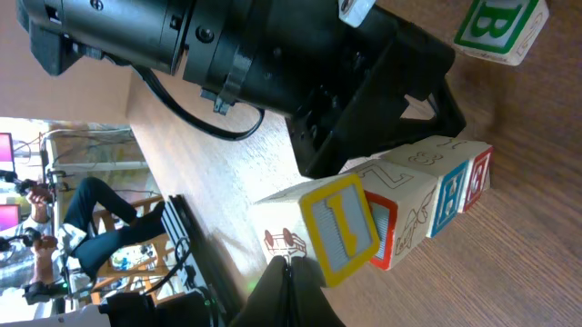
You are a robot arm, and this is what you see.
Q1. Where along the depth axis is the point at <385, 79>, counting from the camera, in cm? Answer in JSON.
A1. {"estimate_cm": 9.9}

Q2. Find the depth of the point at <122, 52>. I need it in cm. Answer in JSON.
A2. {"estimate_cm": 10.7}

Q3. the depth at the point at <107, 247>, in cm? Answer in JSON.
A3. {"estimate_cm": 148.1}

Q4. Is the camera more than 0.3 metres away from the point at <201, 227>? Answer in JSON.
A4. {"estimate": true}

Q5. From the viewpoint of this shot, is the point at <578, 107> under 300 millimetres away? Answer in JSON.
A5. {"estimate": true}

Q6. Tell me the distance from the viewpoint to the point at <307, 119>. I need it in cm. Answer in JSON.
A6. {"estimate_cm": 13.1}

